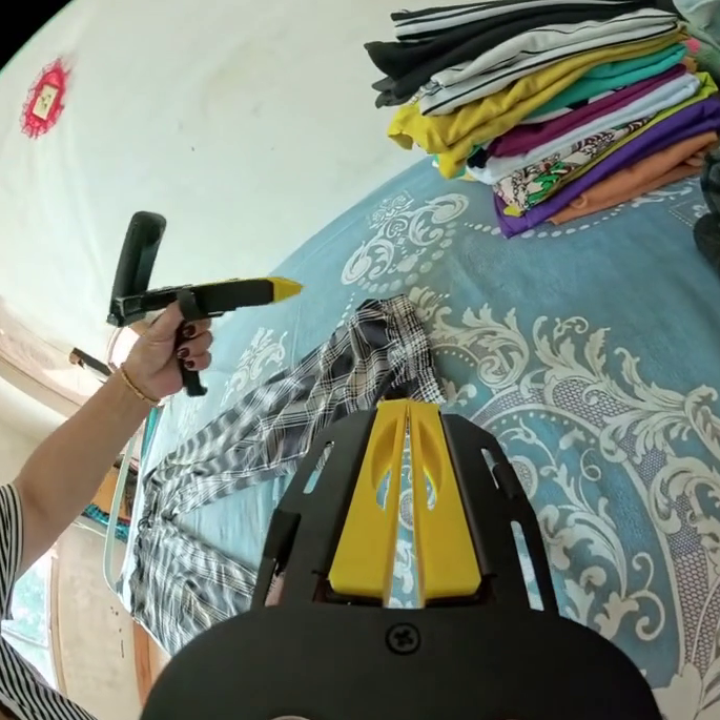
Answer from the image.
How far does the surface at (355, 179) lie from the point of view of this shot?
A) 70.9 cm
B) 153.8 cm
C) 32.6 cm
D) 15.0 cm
A
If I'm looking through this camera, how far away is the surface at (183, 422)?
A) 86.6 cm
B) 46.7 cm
A
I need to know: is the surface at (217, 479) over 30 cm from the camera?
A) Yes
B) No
A
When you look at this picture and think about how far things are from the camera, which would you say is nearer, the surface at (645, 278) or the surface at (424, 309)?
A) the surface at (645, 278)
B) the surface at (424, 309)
A
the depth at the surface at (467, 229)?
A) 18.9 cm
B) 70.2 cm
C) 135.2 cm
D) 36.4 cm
D
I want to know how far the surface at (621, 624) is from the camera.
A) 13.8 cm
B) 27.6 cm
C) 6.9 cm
C
